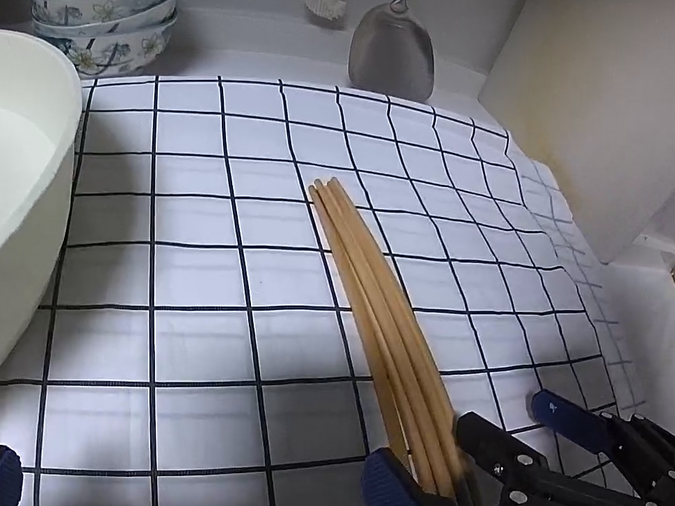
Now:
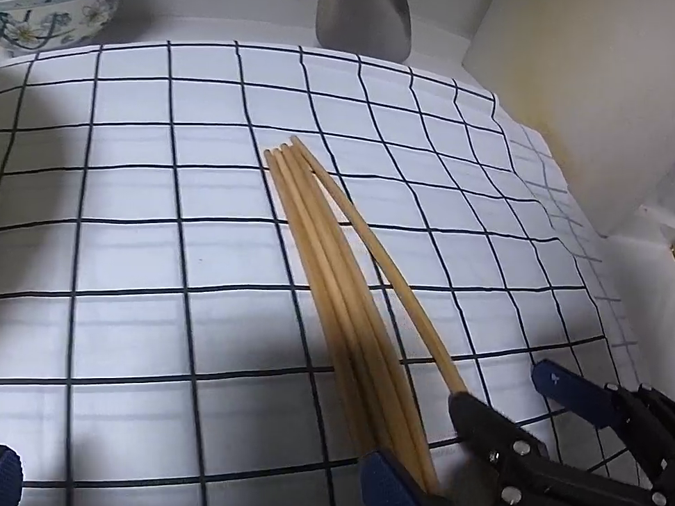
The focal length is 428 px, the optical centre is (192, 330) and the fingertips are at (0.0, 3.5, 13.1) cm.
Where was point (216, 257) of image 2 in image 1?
[272, 280]
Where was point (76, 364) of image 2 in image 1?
[157, 369]
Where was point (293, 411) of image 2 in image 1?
[340, 413]
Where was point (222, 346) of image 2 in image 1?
[281, 357]
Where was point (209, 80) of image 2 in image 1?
[257, 117]
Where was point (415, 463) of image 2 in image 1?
[440, 459]
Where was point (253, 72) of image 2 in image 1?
[296, 111]
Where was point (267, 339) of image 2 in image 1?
[318, 352]
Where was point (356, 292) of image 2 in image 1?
[391, 314]
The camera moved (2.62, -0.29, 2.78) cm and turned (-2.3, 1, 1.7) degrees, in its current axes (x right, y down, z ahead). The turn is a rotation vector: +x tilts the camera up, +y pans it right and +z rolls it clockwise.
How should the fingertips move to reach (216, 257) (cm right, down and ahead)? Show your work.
Match in image 1: (272, 280)
Lens distortion: small
Corrected for the turn = (272, 280) rotated by (2.3, -1, -1.7) degrees = (263, 260)
Parallax in x = 263 − 216 = 47 px
Pixels from centre = 263 − 192 = 71 px
Depth = (focal length × move right − pixels from centre × move ahead) ÷ parallax = (428 × 2.62 − 71 × 2.78) ÷ 47 = (1121.36 − 197.38) ÷ 47 = 923.98 ÷ 47 = 19.7 cm
Right of the camera = (x − centre x) × depth ÷ focal length = (216 − 192) × 19.7 ÷ 428 = 1.1 cm
Down from the camera = (y − centre y) × depth ÷ focal length = (257 − 330) × 19.7 ÷ 428 = -3.4 cm
Offset = (right, down, depth) − fingertips = (1.1, -3.4, 19.7) − (0.0, 3.5, 13.1) = (1.1, -6.9, 6.6) cm
Between the fingers? no
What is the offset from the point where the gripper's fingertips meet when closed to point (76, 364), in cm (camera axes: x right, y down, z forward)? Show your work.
Match in image 1: (157, 369)
Lens distortion: small
Corrected for the turn = (157, 369) rotated by (2.3, -1, -1.7) degrees = (150, 353)
Parallax in x = 150 − 76 = 74 px
Pixels from centre = 150 − 192 = -42 px
Depth = (focal length × move right − pixels from centre × move ahead) ÷ parallax = (428 × 2.62 − (-42) × 2.78) ÷ 74 = (1121.36 − (-116.76)) ÷ 74 = 1238.12 ÷ 74 = 16.7 cm
Right of the camera ≈ -4.7 cm
Down from the camera ≈ 1.4 cm
Offset = (right, down, depth) − fingertips = (-4.7, 1.4, 16.7) − (0.0, 3.5, 13.1) = (-4.7, -2.1, 3.6) cm
Between the fingers? no
